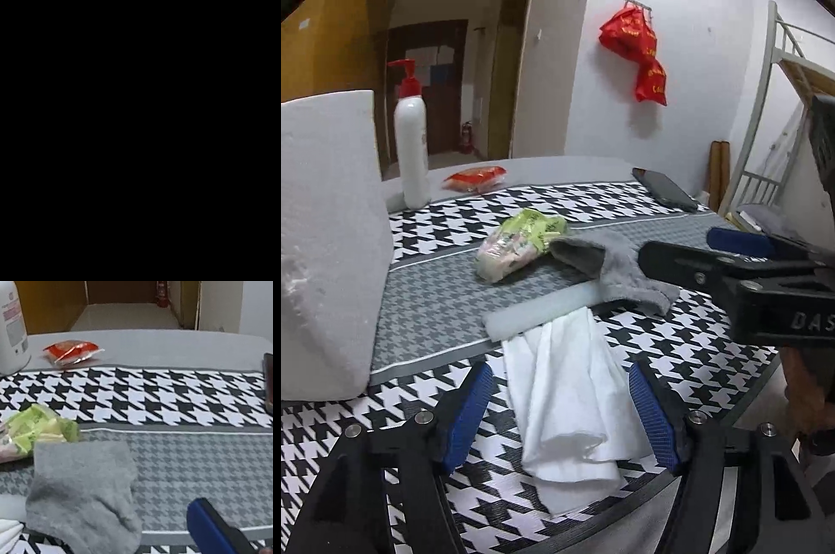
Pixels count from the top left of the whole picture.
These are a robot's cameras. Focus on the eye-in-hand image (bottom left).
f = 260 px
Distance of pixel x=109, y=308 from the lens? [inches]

around 132.9 inches

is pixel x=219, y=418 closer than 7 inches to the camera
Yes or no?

no

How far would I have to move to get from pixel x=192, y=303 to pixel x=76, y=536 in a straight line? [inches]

around 109.2 inches

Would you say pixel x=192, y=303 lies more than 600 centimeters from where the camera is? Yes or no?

no

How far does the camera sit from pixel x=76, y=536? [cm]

around 14.5 centimeters

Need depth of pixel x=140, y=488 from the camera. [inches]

around 7.7 inches

